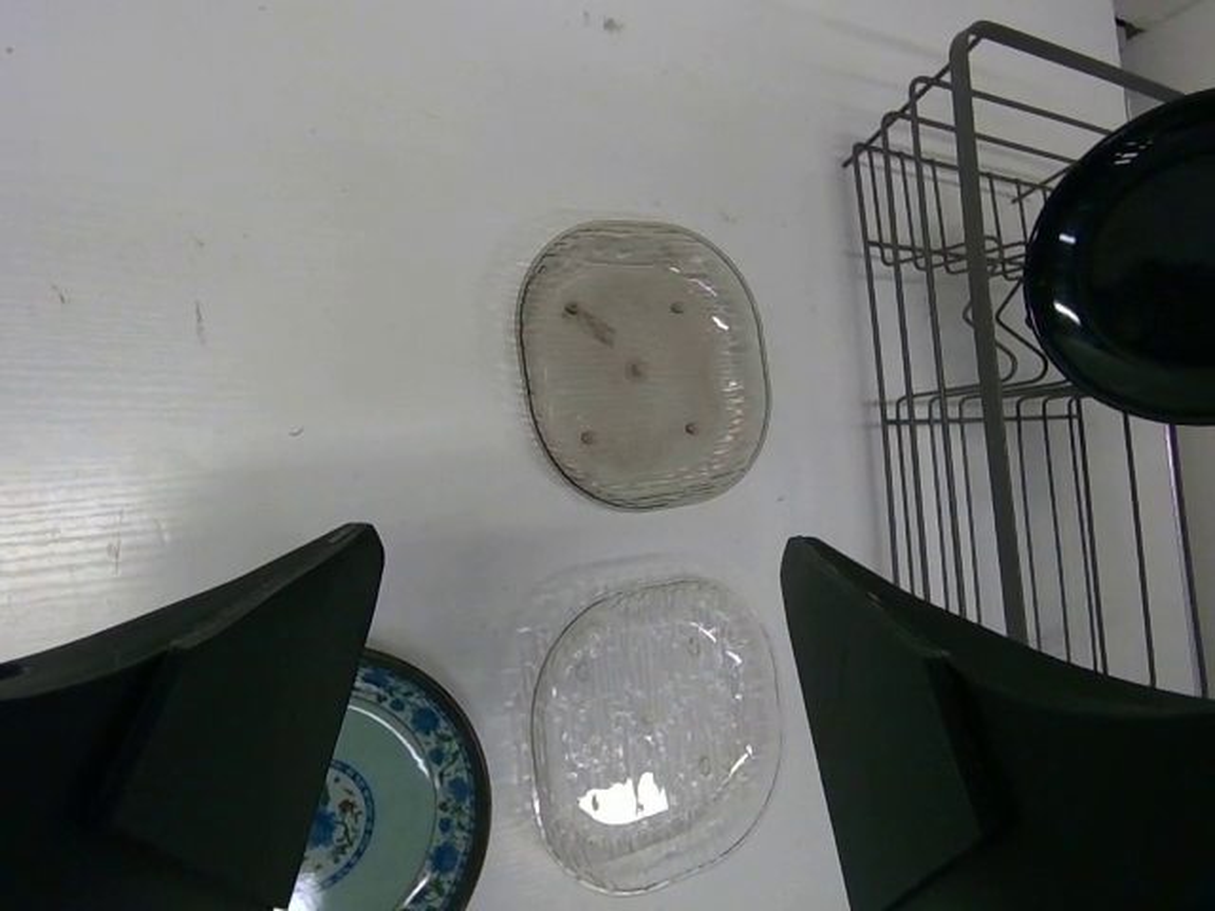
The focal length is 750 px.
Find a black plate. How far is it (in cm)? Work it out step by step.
Pixel: (1121, 266)
Edge pixels: (1120, 130), (1120, 409)
Size in pixels = 409 − 130 = 279 px
Actual size ≈ 13.7 cm
Distance = focal length × actual size ÷ size in pixels = 750 × 13.7 ÷ 279 = 36.8 cm
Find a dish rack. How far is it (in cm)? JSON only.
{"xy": [1035, 501], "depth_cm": 53.8}
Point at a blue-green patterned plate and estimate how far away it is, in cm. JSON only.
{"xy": [399, 836], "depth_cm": 31.0}
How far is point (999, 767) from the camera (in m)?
0.067
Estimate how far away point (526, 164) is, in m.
0.369
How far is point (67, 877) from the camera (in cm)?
7.0
